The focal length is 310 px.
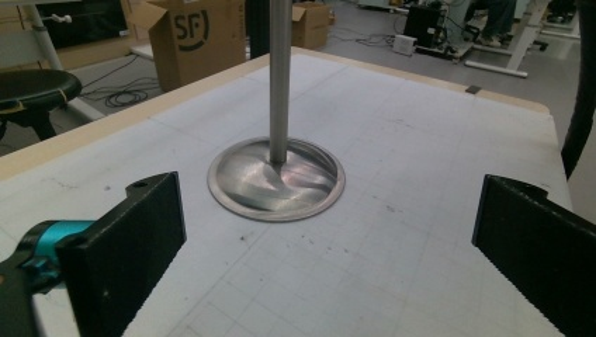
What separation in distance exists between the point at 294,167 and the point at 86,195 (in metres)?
0.209

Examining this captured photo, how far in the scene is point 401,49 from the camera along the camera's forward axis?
10.089ft

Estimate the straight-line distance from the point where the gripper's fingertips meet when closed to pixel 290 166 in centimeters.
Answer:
23.0

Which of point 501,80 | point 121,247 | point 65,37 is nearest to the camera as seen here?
point 121,247

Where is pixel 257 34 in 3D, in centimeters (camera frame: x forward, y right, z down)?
(143.8, -19.1, -63.5)

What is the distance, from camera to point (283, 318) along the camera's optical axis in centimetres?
21.1

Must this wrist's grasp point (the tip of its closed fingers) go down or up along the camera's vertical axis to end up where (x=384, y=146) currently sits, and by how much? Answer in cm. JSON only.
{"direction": "up", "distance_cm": 3.6}

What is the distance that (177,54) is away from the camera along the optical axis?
1.638 meters

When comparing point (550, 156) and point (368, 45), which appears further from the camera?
point (368, 45)

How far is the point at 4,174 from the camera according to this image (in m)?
0.318

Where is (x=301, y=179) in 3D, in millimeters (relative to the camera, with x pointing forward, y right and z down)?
(329, 3, 11)

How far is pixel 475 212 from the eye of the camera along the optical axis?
308 millimetres

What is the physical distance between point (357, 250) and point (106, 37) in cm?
270.4

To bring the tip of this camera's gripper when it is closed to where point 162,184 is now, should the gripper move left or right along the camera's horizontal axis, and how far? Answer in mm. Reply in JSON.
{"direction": "left", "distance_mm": 44}

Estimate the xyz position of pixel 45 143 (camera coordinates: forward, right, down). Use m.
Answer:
(0.367, -0.307, -0.030)

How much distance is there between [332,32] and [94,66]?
2.523 metres

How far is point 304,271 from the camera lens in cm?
24.2

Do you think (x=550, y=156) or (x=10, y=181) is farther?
(x=550, y=156)

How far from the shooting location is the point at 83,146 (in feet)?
1.181

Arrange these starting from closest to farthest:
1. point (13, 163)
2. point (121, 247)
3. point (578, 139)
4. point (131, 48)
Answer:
point (121, 247) → point (13, 163) → point (578, 139) → point (131, 48)

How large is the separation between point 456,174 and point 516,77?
10.041 ft

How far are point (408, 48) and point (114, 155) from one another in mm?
3194

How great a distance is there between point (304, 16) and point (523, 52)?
6.571 feet

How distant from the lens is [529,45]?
2693 millimetres

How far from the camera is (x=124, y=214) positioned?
0.063 metres

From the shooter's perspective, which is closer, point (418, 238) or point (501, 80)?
point (418, 238)

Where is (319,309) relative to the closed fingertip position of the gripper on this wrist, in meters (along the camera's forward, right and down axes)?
(0.104, 0.006, 0.093)
